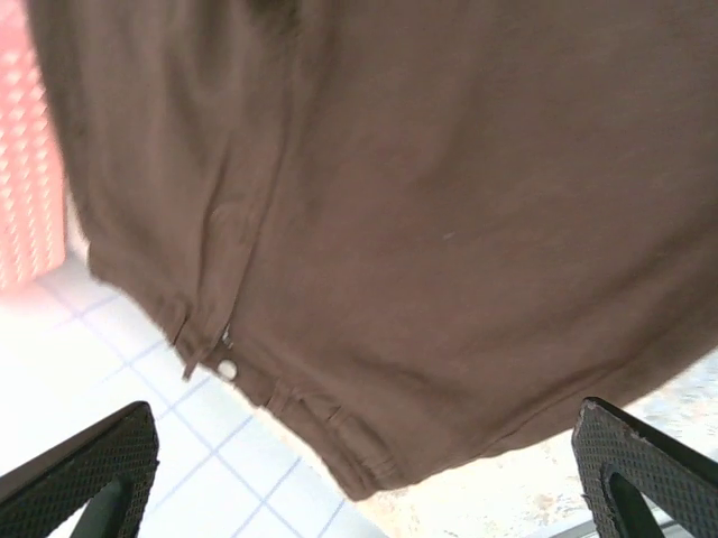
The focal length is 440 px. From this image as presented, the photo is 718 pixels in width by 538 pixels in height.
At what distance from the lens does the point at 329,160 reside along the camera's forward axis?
0.25m

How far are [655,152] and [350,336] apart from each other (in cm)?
20.1

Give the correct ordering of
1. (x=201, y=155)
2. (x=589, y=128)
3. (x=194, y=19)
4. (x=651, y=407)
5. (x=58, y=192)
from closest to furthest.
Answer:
1. (x=589, y=128)
2. (x=651, y=407)
3. (x=194, y=19)
4. (x=201, y=155)
5. (x=58, y=192)

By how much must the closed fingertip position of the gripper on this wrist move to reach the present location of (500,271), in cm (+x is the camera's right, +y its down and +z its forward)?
(7.0, -3.4, 12.5)

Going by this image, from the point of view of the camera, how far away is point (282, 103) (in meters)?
0.25

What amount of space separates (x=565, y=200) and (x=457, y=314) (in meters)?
0.09

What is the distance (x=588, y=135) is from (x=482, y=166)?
1.77 inches

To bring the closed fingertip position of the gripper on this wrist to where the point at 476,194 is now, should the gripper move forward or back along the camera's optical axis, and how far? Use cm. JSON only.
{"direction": "forward", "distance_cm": 11.4}

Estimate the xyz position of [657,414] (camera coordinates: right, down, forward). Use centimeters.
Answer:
(14.5, 6.8, 21.0)

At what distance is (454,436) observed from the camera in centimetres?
29.1

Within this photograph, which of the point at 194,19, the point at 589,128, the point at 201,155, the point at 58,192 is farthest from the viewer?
the point at 58,192

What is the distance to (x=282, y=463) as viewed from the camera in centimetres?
47.0

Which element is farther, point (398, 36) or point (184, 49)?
point (184, 49)

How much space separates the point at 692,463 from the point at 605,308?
0.15 metres

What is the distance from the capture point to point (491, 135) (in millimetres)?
194

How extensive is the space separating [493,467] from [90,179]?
40.1 centimetres

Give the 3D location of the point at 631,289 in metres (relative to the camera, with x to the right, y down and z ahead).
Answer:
(0.120, 0.007, 0.192)

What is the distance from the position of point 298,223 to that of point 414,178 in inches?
3.47

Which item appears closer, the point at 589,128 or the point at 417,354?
the point at 589,128

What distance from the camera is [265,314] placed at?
0.34 m

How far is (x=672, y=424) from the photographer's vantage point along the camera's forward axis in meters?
0.21

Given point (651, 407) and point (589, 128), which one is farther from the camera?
point (651, 407)

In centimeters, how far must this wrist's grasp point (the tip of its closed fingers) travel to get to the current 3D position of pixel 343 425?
27.2

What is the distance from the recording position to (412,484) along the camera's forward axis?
33.9 centimetres

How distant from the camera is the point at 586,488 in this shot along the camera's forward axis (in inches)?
3.57

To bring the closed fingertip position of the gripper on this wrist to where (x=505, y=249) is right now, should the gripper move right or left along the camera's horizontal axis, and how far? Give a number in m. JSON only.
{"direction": "right", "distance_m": 0.071}

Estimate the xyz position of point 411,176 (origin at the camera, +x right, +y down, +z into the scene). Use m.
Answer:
(0.027, -0.049, 0.224)
